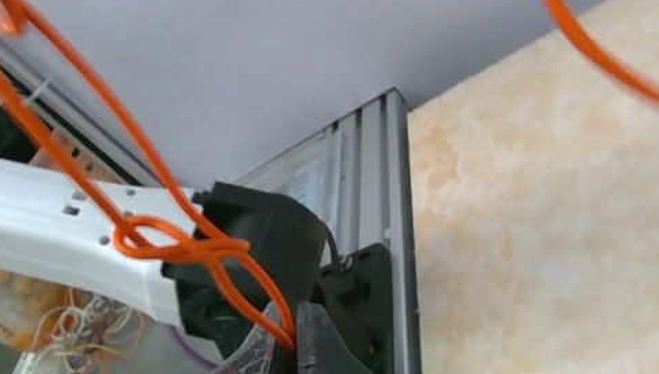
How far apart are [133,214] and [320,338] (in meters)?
0.23

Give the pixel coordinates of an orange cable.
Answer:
[192, 244]

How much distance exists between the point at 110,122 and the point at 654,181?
1.727ft

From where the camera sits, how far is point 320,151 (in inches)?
24.38

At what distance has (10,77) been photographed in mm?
603

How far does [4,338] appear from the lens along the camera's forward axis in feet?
2.26

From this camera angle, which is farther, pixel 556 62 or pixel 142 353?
pixel 142 353

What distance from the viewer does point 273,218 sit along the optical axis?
1.054 ft

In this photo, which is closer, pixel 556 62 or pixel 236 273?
pixel 236 273

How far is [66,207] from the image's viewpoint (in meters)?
0.32

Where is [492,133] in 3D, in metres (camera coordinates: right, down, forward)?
(0.127, -0.041, 0.471)

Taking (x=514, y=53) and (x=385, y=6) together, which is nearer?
(x=514, y=53)

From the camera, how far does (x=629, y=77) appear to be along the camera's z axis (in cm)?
39.4

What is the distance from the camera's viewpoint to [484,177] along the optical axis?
443 millimetres

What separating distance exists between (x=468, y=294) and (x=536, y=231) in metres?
0.06

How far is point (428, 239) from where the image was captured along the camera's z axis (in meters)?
0.44

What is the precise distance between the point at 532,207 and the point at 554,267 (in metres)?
0.05

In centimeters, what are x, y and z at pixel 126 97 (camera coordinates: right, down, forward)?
(-21.5, -9.4, 63.3)
